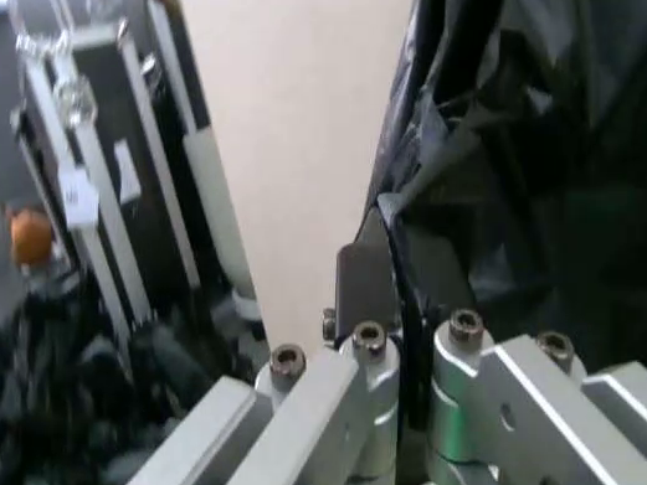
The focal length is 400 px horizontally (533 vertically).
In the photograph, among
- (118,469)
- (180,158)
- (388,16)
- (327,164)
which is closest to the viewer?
(388,16)

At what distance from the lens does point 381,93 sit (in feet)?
1.628

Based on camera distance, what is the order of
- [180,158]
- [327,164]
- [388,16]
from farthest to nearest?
[180,158] > [327,164] > [388,16]

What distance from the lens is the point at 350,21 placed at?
1.636 feet

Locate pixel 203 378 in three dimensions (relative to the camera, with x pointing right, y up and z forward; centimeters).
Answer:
(-27.3, -23.2, 94.3)

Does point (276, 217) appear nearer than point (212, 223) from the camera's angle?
Yes

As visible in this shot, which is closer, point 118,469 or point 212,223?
point 118,469

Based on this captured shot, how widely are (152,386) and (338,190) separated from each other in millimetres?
642

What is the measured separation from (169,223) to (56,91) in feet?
1.144

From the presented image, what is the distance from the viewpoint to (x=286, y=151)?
0.650 metres

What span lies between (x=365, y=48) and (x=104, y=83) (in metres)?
0.804

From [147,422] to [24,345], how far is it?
0.285 meters

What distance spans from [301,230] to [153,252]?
0.602 m

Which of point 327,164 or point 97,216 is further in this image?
point 97,216

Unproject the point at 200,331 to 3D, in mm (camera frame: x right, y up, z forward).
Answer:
(-299, -163, 1011)

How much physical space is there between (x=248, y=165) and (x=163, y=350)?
43.8cm

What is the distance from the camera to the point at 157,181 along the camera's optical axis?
43.85 inches

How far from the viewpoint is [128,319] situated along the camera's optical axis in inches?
42.47

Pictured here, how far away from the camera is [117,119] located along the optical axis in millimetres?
1042

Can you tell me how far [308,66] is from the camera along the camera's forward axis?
0.572 m

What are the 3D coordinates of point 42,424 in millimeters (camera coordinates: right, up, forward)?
(-579, -282, 871)

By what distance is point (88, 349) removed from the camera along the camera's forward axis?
0.974m

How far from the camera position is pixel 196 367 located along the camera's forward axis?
3.108 feet
